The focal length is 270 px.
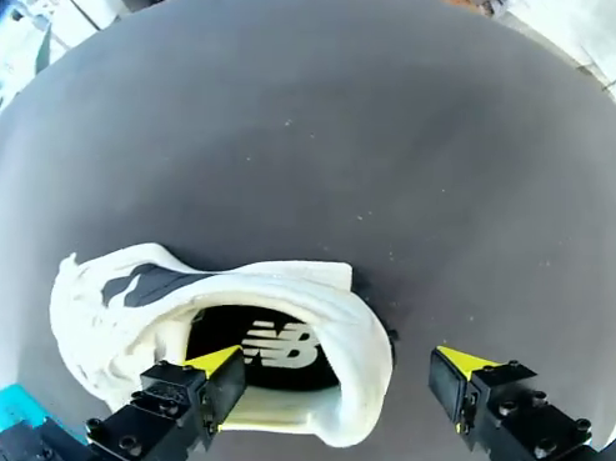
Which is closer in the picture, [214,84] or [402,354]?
[402,354]

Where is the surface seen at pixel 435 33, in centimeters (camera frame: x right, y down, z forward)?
(12.7, -22.0, 20.3)

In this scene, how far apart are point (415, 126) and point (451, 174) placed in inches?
1.95

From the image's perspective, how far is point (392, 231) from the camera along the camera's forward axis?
0.620 feet

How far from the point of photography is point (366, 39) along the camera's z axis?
0.668 feet

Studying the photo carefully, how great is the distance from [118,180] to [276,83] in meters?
0.17

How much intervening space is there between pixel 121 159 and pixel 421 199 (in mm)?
276

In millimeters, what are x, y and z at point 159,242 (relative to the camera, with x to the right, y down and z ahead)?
(-126, 8, 197)

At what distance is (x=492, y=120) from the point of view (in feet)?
0.63

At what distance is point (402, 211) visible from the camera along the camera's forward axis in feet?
0.62

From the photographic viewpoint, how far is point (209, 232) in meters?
0.20

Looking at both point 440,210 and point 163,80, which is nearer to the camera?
point 440,210

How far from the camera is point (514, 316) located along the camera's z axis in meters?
0.18

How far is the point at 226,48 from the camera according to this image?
0.21m

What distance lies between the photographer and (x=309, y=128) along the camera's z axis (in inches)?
7.79

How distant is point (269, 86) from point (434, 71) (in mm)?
153

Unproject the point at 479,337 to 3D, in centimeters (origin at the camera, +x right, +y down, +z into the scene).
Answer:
(14.5, 9.1, 17.8)

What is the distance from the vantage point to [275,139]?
19.8 centimetres

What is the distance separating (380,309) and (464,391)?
0.12 m

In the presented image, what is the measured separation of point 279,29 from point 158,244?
0.23 metres
